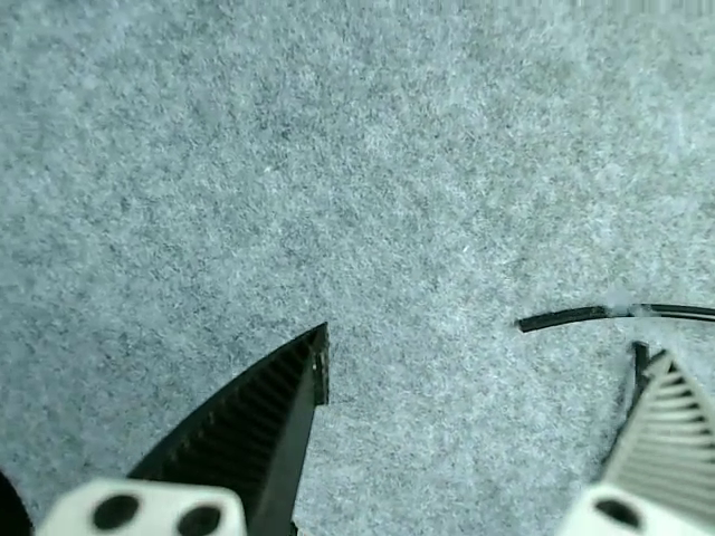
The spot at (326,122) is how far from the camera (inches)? I'd say 6.2 in.
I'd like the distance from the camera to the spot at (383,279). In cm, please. It's about 17.4 cm away.
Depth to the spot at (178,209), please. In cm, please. Estimated at 16.5 cm.
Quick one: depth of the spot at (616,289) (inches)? I'd estimate 7.0 in.
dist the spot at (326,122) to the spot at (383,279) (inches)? Roughly 2.2 in.
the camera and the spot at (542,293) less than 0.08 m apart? no
